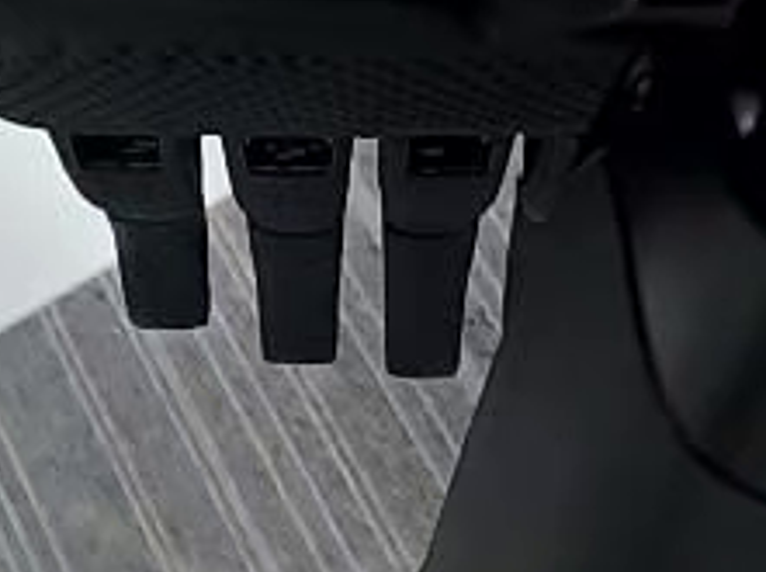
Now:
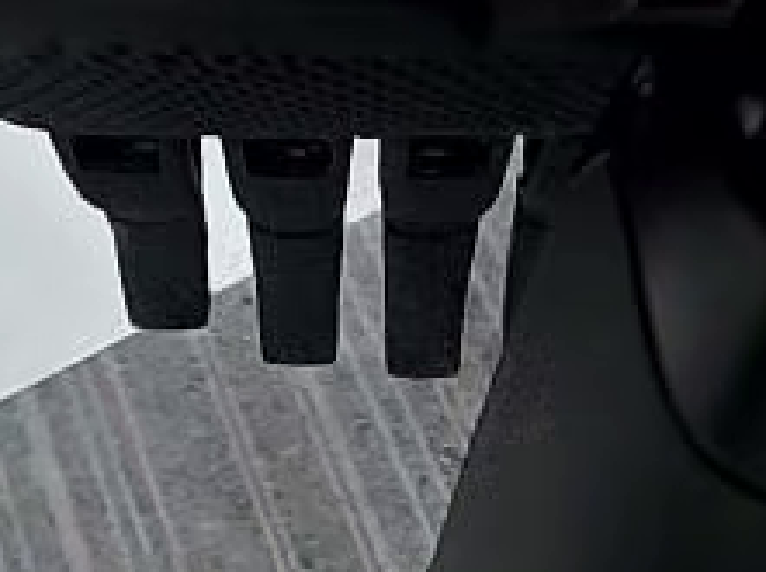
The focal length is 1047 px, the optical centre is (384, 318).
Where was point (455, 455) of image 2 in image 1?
[302, 422]
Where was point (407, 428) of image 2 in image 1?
[257, 401]
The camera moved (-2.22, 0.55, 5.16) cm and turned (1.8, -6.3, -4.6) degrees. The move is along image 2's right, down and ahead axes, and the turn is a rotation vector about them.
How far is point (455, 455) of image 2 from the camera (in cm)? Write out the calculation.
Match in image 1: (302, 422)
Lens distortion: small
Without the rotation = (302, 422) rotated by (-1.8, 6.3, 4.6) degrees = (408, 453)
Shift in x = 408 − 455 = -47 px
Pixels from centre = 408 − 384 = 24 px
Depth = (focal length × move right − pixels from centre × move ahead) ÷ shift = (1047 × (-2.22) − 24 × 5.16) ÷ (-47) = (-2324.34 − 123.84) ÷ (-47) = -2448.18 ÷ (-47) = 52.1 cm
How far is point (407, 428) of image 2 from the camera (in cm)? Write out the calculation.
Match in image 1: (257, 401)
Lens distortion: small
Without the rotation = (257, 401) rotated by (-1.8, 6.3, 4.6) degrees = (365, 428)
Shift in x = 365 − 407 = -42 px
Pixels from centre = 365 − 384 = -19 px
Depth = (focal length × move right − pixels from centre × move ahead) ÷ shift = (1047 × (-2.22) − (-19) × 5.16) ÷ (-42) = (-2324.34 − (-98.04)) ÷ (-42) = -2226.3 ÷ (-42) = 53.0 cm
